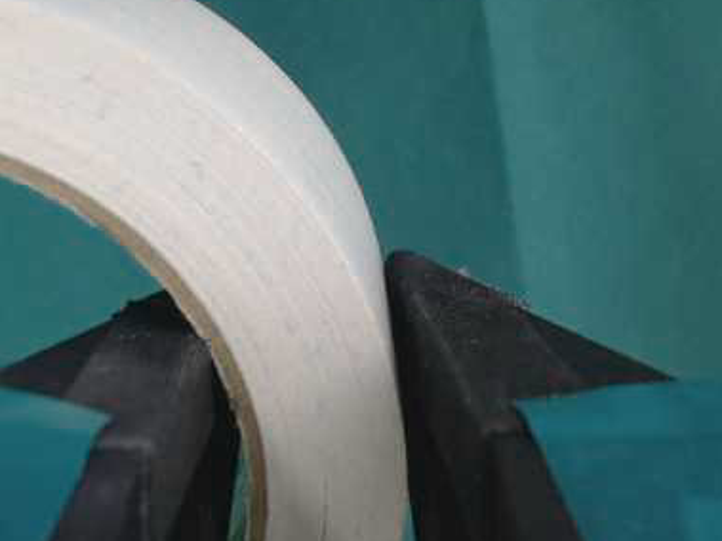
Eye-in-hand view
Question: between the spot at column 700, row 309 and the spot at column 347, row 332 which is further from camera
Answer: The spot at column 700, row 309

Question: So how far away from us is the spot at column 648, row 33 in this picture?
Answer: Around 12.2 inches

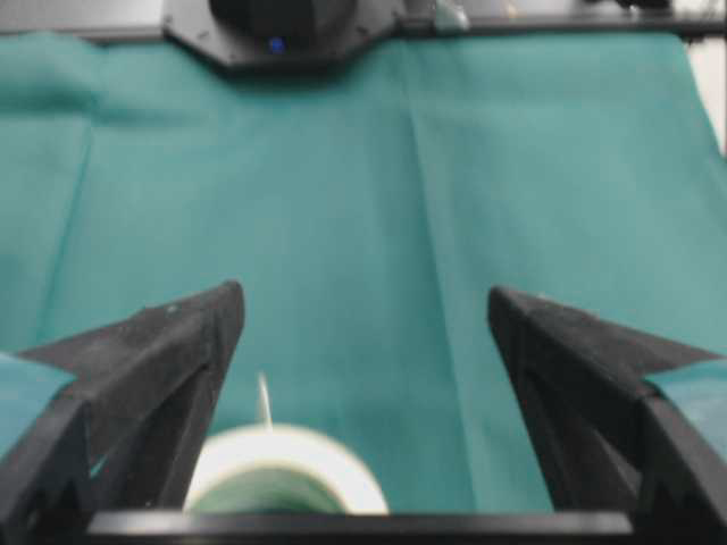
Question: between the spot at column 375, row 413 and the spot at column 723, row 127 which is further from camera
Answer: The spot at column 723, row 127

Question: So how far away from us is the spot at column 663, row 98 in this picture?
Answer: Around 22.4 inches

